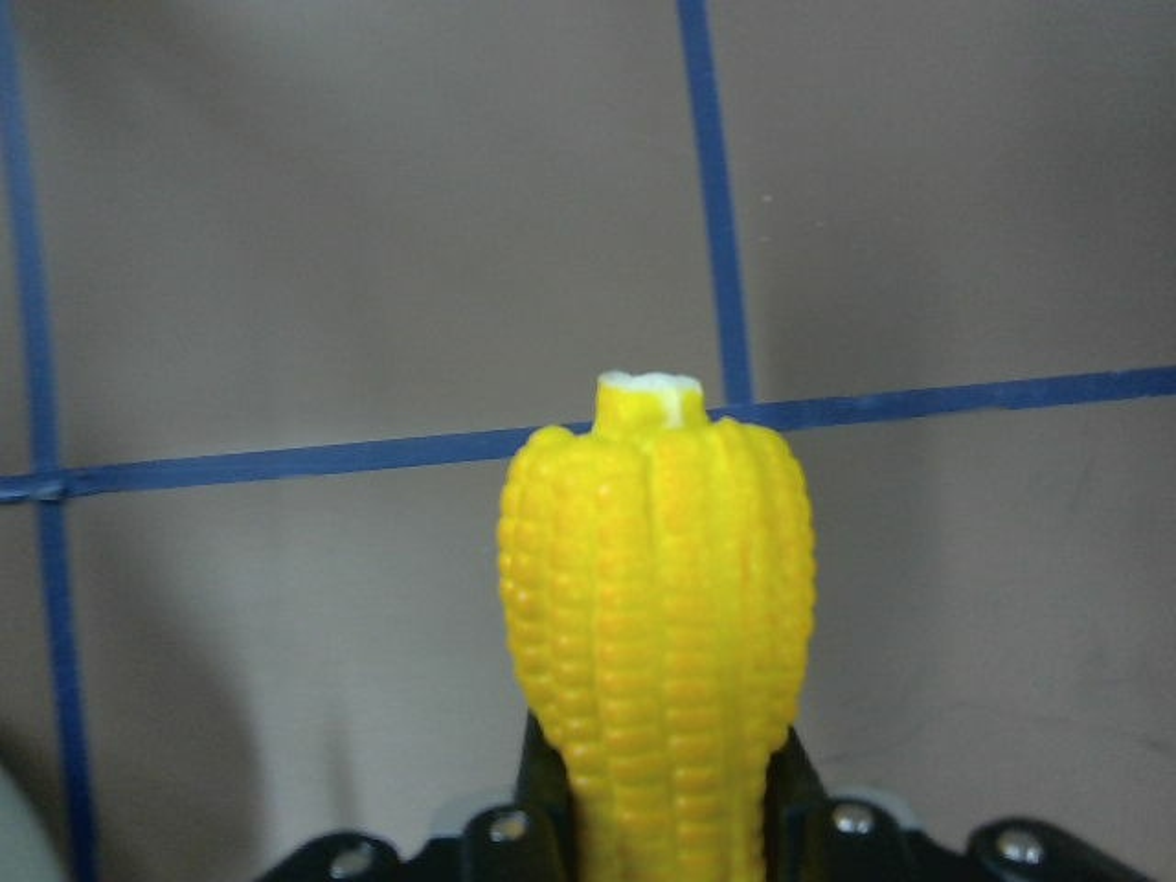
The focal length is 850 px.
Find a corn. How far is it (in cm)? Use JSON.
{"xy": [655, 533], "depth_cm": 11.9}
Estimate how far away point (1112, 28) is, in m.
0.291
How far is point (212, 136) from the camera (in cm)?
29.7
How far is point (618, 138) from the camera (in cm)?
29.4
